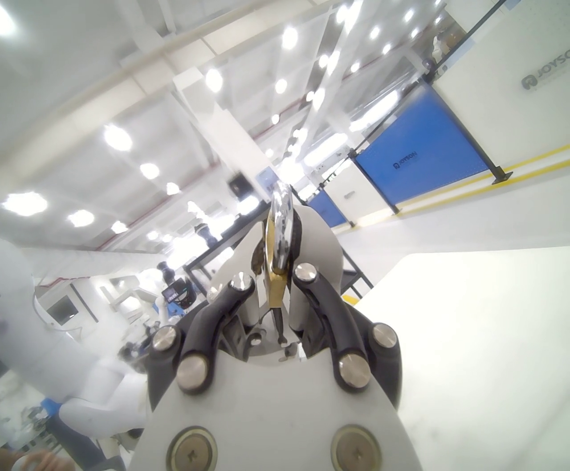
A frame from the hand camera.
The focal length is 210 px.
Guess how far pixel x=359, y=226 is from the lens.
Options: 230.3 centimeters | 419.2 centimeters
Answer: 419.2 centimeters
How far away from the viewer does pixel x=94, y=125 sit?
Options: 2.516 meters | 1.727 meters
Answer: 2.516 meters
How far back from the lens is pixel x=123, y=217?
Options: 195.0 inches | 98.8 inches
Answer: 195.0 inches
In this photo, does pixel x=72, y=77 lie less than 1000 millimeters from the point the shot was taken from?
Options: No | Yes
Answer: No
